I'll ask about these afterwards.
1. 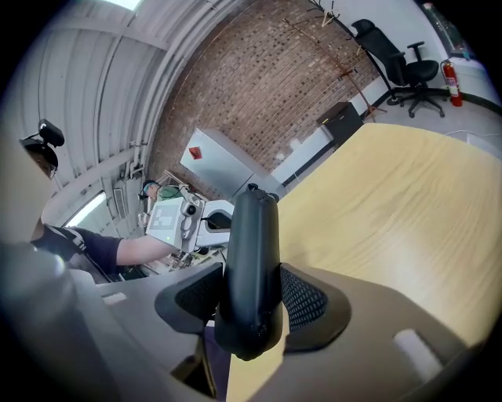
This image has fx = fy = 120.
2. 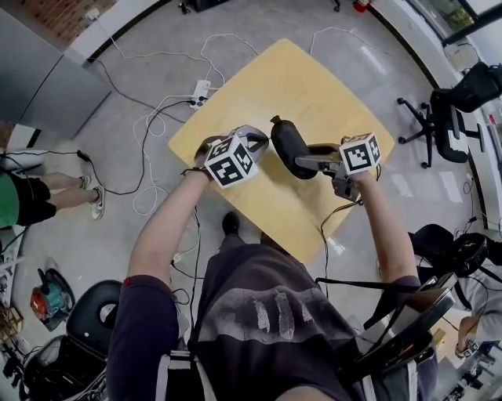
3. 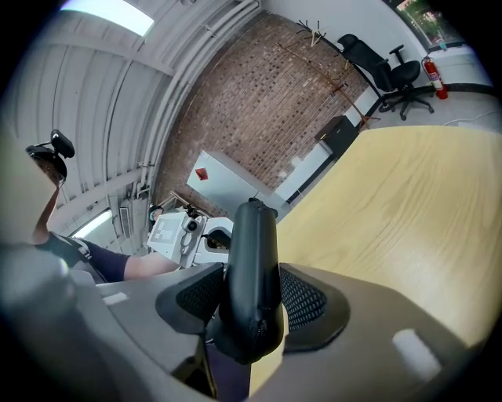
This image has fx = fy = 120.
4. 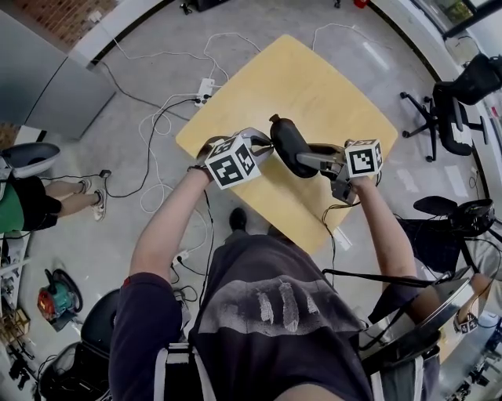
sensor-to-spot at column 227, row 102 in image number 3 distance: 144.3cm
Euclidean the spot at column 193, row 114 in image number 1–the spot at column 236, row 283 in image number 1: 220.1cm
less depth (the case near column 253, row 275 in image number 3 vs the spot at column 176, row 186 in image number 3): the case near column 253, row 275 in image number 3
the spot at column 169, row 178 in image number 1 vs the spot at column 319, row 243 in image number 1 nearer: the spot at column 319, row 243 in image number 1
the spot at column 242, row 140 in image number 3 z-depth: 170.2cm
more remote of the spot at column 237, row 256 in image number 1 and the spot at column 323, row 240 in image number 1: the spot at column 323, row 240 in image number 1
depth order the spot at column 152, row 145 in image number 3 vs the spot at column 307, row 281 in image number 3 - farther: the spot at column 152, row 145 in image number 3
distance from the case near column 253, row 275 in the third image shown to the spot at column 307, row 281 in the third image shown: 4.2cm
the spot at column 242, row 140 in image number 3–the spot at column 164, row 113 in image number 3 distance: 130.1cm
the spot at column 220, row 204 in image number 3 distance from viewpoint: 158.1cm
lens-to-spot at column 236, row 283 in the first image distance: 8.4cm
